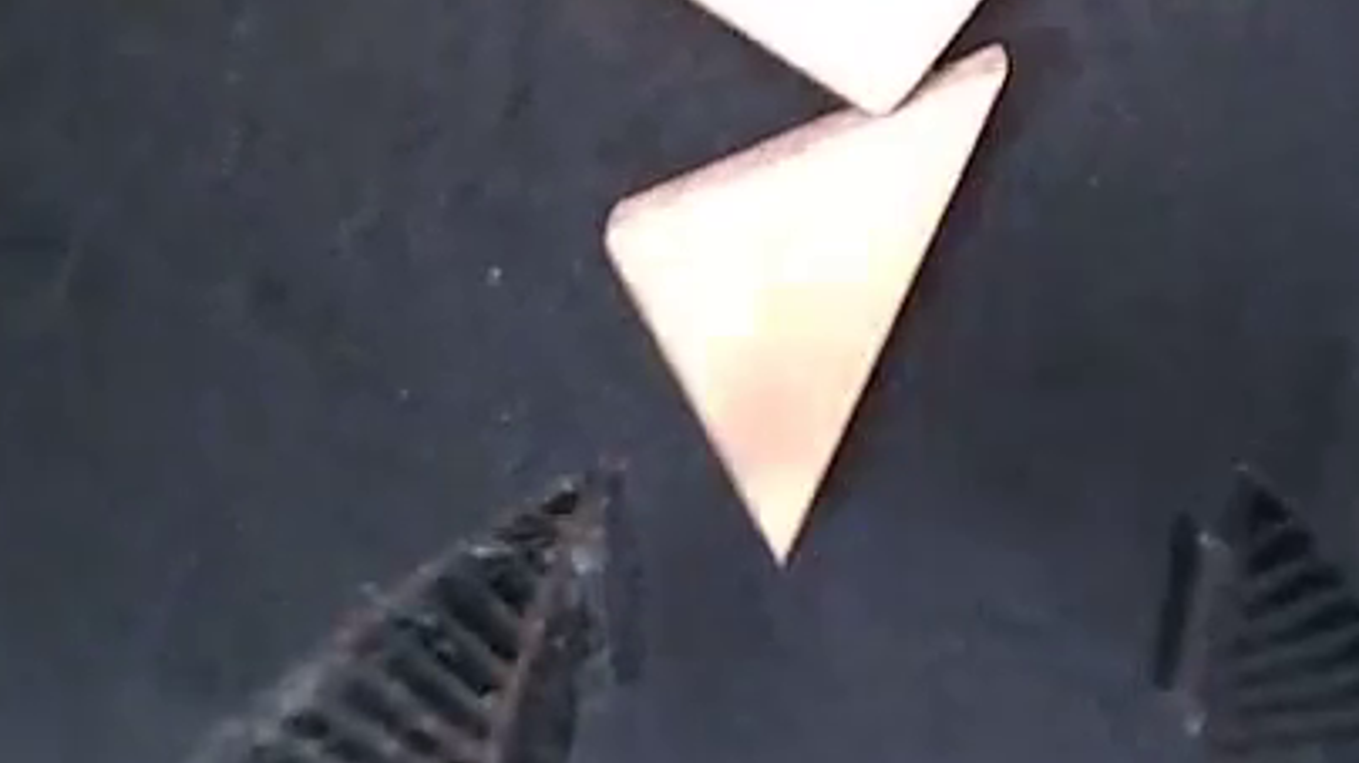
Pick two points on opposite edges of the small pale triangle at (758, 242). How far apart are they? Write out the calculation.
Physical size: about 2.3 cm
Edge pixels: (647, 192), (898, 306)
Apparent size = sqrt((898 - 647)^2 + (306 - 192)^2) = 276 px
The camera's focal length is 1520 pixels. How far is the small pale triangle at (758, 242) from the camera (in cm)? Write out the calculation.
Depth = focal length * physical size / apparent size = 1520 * 2.3 / 276 = 12.7 cm
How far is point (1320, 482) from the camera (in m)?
0.14
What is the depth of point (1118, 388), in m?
0.13
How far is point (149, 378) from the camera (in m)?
0.14
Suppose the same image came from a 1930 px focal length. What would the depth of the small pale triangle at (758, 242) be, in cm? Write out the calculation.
Depth = focal length * physical size / apparent size = 1930 * 2.3 / 276 = 16.1 cm
